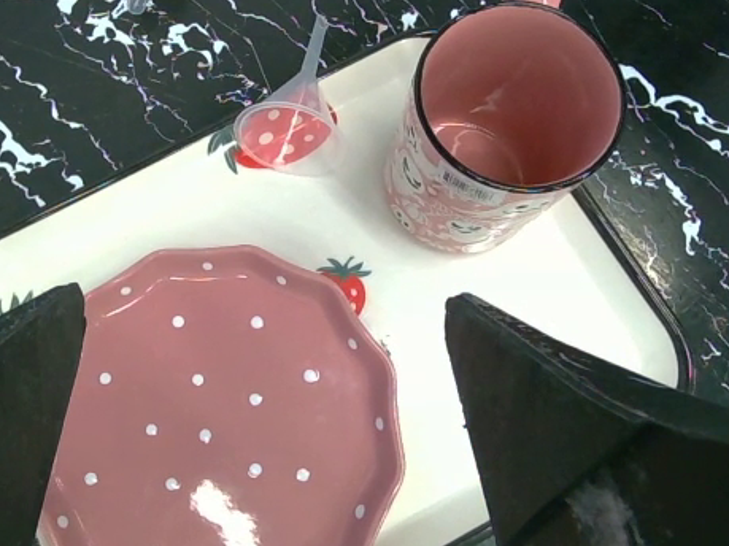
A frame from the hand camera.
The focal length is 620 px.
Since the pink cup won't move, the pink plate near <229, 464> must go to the right in the image to meet it.
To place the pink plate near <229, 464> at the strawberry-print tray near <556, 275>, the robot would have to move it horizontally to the right in the image.
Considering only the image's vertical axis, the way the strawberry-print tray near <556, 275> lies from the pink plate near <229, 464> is up.
